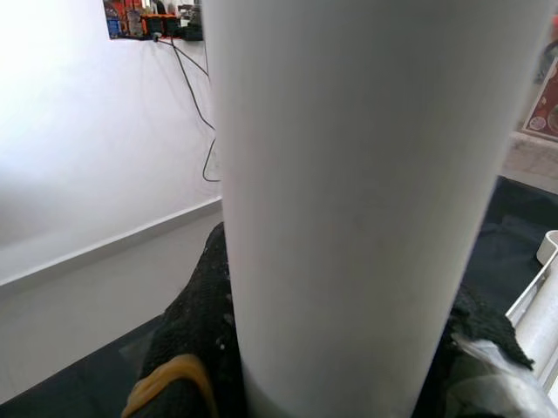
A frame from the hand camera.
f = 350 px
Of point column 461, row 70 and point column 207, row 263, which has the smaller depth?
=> Point column 461, row 70.
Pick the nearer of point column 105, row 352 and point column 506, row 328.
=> Point column 506, row 328.
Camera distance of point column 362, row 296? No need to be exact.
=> About 56mm.
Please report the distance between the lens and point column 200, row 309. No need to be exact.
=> About 62mm.
